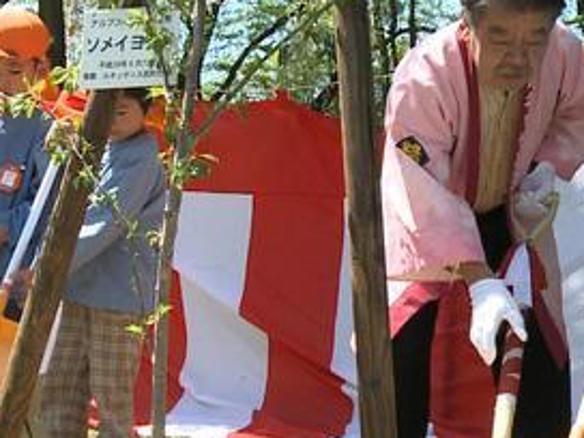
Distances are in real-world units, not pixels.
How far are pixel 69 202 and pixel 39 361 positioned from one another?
15.1 inches

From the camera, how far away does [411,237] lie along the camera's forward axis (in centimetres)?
324

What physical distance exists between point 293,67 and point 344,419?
2475 mm

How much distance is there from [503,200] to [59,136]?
3.95 ft

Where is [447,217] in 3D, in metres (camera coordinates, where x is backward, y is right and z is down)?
(-3.16, 0.37, 0.00)

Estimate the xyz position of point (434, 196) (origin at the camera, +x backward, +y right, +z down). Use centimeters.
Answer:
(-319, 34, -5)

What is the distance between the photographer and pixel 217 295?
5267 millimetres

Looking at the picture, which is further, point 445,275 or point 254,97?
point 254,97

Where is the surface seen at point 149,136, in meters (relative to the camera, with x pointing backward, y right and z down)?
(-3.82, -0.41, -0.24)

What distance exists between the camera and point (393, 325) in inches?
137

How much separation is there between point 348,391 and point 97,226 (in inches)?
66.5

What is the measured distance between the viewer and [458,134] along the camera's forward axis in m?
3.31

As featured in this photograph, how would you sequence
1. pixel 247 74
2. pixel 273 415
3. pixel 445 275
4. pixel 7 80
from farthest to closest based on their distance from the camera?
pixel 273 415 > pixel 7 80 > pixel 445 275 > pixel 247 74

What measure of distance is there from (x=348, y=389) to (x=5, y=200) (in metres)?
1.63

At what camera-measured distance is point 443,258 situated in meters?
3.16

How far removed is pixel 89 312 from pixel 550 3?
1.62m

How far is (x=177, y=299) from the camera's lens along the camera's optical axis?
17.5 feet

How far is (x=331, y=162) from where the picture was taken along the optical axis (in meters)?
5.14

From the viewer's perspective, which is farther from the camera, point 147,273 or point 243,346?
point 243,346

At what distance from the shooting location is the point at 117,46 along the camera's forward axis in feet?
9.16

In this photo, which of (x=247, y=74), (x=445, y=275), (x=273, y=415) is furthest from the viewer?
(x=273, y=415)

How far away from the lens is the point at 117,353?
3818mm

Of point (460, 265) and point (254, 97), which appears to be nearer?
point (460, 265)
